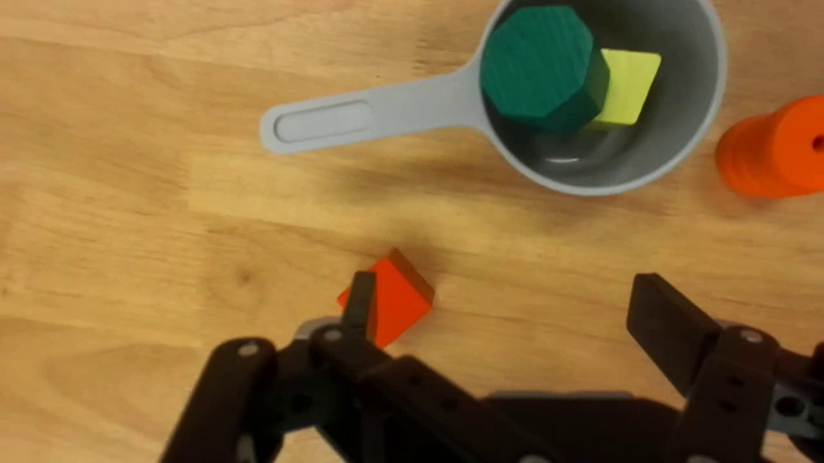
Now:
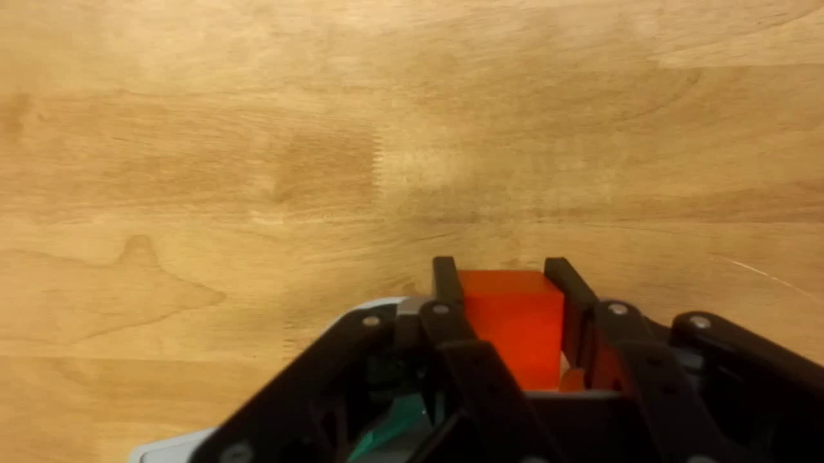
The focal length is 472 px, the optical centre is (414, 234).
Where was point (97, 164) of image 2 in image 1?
out of view
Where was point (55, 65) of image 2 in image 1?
out of view
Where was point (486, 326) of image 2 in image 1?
moved
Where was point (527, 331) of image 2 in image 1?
moved
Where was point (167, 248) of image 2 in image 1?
out of view
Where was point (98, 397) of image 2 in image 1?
[193, 104]
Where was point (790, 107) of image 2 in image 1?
out of view
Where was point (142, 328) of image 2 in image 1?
[252, 30]
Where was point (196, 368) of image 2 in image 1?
[309, 82]
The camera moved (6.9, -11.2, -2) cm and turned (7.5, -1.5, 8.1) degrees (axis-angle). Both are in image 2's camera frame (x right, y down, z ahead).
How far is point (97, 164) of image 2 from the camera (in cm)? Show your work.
Same point in image 1: out of view, so can't triangulate
Depth ≈ 26.9 cm
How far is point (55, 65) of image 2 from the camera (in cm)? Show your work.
Same point in image 1: out of view, so can't triangulate
Depth ≈ 27.1 cm
